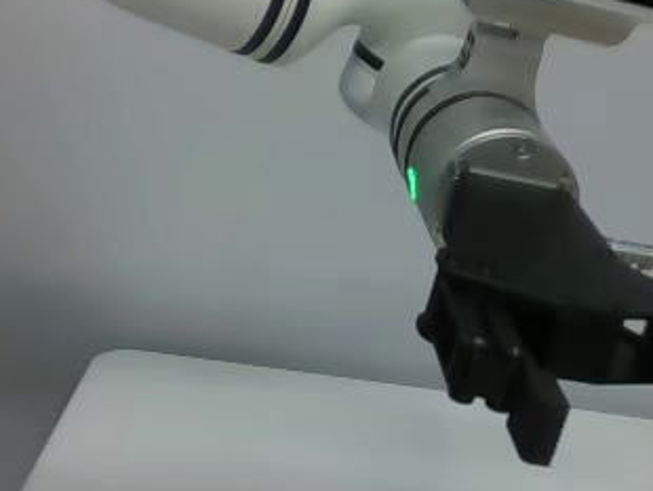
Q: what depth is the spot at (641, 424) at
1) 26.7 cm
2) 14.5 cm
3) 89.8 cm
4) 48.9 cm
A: 3)
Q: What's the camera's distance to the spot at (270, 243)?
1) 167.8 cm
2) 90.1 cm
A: 2)
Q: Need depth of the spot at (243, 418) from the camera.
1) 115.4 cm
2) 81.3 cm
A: 2)
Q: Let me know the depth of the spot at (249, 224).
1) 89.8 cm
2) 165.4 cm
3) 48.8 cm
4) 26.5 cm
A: 1)
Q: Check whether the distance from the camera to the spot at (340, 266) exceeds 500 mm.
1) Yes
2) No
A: 1)
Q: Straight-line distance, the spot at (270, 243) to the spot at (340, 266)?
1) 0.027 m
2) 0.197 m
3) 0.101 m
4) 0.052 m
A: 4)
